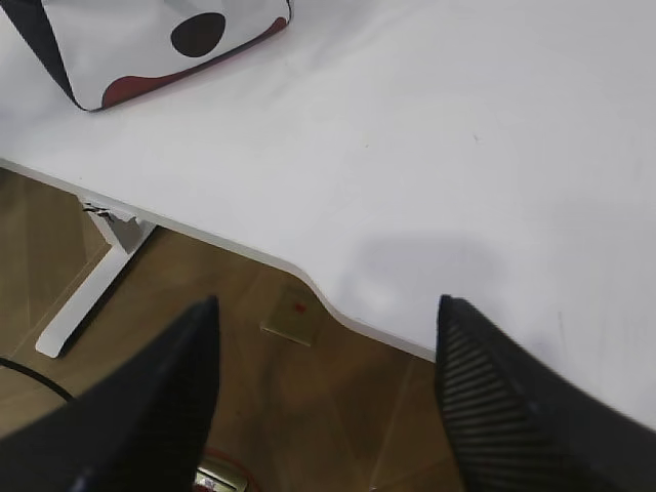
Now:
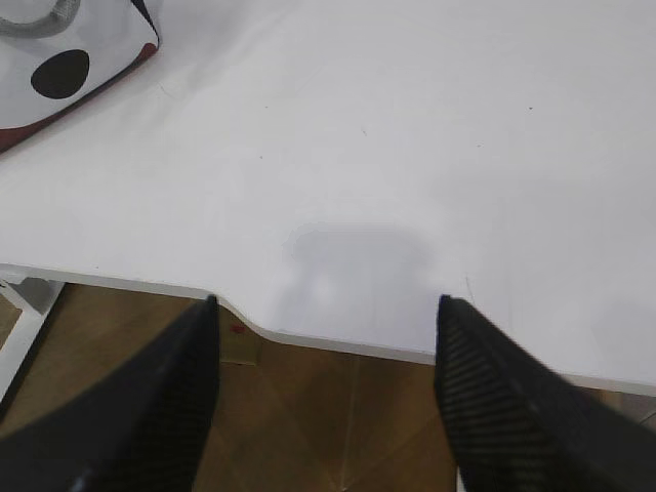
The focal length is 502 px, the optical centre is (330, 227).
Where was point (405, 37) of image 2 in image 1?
[538, 48]
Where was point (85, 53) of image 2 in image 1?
[223, 17]
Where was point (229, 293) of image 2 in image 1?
[312, 271]
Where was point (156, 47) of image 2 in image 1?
[286, 22]
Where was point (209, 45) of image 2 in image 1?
[337, 28]
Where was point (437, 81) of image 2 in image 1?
[565, 99]
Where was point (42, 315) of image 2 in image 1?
[128, 254]
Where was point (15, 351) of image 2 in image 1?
[100, 281]
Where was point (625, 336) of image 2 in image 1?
out of view
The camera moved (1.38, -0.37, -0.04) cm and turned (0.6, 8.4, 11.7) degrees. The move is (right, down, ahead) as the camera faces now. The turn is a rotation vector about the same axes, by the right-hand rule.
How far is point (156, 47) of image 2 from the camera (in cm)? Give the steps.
In image 1: (286, 22)
Lens distortion: small
With the camera's turn undone = (286, 22) rotated by (-0.6, -8.4, -11.7) degrees = (169, 43)
Disparity in x = 169 - 156 = 13 px
Pixels from centre = 169 - 330 = -161 px
Depth = (focal length * move right - pixels from centre * move ahead) / disparity = (502 * 1.38 - (-161) * (-0.04)) / 13 = (692.76 - 6.44) / 13 = 686.32 / 13 = 52.8 cm
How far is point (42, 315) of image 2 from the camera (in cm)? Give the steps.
In image 1: (128, 254)
Lens distortion: small
With the camera's turn undone = (128, 254) rotated by (-0.6, -8.4, -11.7) degrees = (48, 313)
Disparity in x = 48 - 42 = 6 px, too small to triangulate
Depth ≈ 122.0 cm
